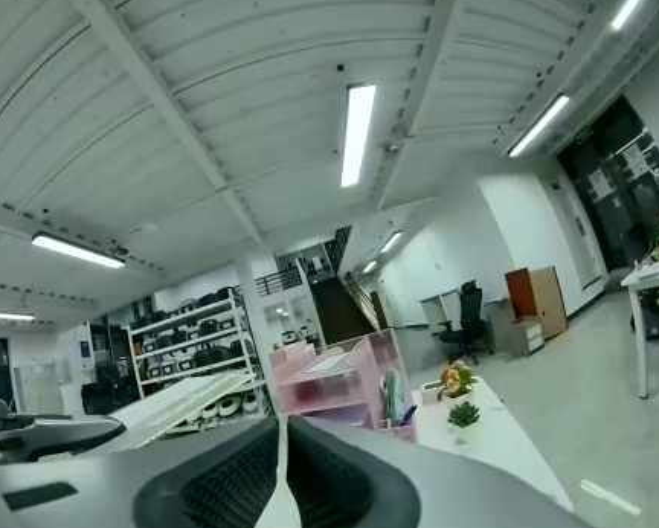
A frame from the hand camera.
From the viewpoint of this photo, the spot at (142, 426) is 0.1m away.
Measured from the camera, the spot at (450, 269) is 4.1m away.
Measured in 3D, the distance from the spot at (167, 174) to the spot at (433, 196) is 4.0m.
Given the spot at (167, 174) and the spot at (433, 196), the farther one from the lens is the spot at (433, 196).
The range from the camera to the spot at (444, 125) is 2.6m.
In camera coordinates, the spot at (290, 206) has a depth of 3.3m.
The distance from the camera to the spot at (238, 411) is 2.7m.
